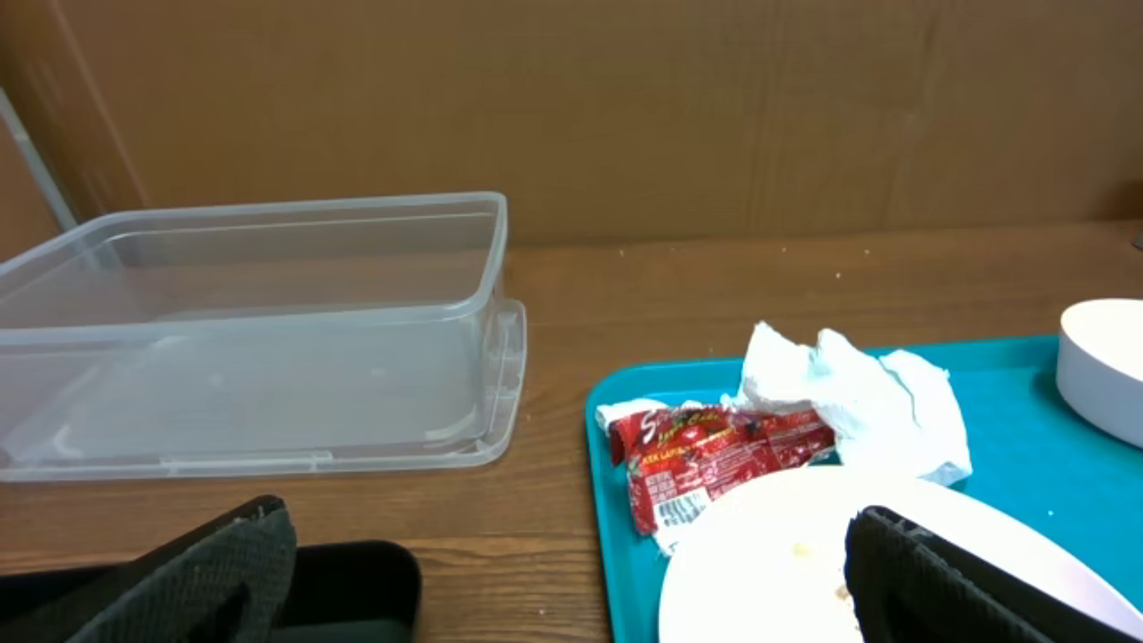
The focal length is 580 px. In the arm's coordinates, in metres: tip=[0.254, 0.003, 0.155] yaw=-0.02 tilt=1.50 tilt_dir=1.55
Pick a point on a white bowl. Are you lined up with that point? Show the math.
White bowl: at (1101, 322)
Where the gripper would land if it went straight down: below the image
Offset right in the image ≈ 0.339 m
Offset up in the image ≈ 0.258 m
Image right, in the arm's axes = (cos(yaw), sin(yaw)) = (cos(-0.02), sin(-0.02)) = (1.000, -0.020)
Image up, in the arm's axes = (-sin(yaw), cos(yaw)) = (0.020, 1.000)
Move = offset right × image right + offset up × image up = 0.339 × (1.000, -0.020) + 0.258 × (0.020, 1.000) = (0.344, 0.251) m
Goal = tip + move = (0.254, 0.003) + (0.344, 0.251) = (0.598, 0.254) m
Distance to move = √(0.344² + 0.251²) = 0.426 m
Lined up (within 0.02 m)? 0.426 ≥ 0.02, so no
